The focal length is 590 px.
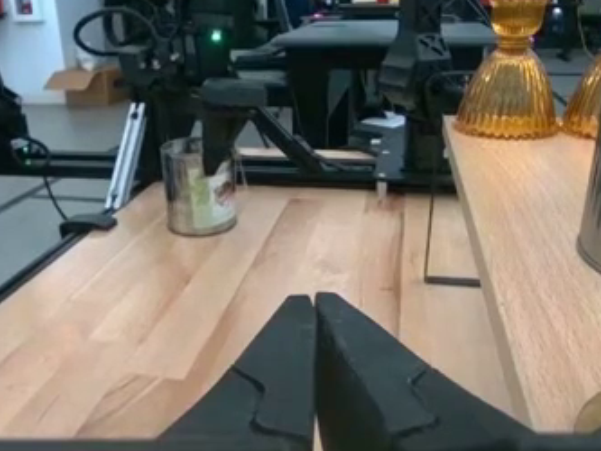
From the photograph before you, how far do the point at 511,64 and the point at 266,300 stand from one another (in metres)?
0.260

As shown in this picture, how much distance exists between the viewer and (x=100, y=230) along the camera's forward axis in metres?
0.639

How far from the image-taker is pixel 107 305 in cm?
48.6

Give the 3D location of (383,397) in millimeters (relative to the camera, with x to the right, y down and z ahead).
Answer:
(9, 20, 68)

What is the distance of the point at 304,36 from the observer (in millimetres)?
1216

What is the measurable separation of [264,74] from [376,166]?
599 millimetres

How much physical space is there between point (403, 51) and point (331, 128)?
582 millimetres

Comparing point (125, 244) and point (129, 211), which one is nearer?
point (125, 244)

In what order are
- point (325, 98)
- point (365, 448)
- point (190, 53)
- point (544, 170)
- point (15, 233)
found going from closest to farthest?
point (365, 448), point (544, 170), point (190, 53), point (325, 98), point (15, 233)

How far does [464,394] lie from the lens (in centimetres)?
6.9

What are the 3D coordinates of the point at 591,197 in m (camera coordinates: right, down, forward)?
(0.109, -0.011, 0.227)

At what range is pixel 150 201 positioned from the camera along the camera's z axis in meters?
0.726

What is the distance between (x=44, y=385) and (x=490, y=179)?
1.027 feet

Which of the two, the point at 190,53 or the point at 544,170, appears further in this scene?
the point at 190,53

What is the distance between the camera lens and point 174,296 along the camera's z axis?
0.499m

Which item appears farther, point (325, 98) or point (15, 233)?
point (15, 233)

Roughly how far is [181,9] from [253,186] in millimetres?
274

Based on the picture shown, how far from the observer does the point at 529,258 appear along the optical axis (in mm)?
229

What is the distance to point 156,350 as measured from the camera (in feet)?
1.391

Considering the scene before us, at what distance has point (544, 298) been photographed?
201 mm

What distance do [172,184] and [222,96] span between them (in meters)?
0.117

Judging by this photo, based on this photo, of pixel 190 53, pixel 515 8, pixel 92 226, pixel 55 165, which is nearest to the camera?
pixel 515 8

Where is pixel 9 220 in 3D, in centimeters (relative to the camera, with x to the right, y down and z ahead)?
(-156.5, -2.5, 303.8)
